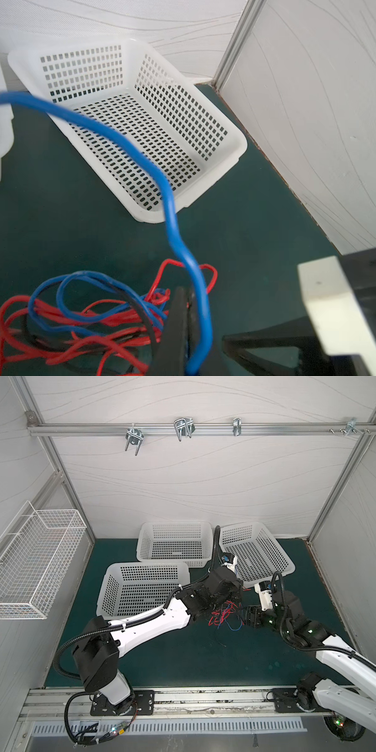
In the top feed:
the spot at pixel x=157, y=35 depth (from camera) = 47.6 cm
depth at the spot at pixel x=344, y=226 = 51.6 cm
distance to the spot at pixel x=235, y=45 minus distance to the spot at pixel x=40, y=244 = 30.6 cm
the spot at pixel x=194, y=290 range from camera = 7.8 cm
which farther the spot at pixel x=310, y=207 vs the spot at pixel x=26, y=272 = the spot at pixel x=310, y=207
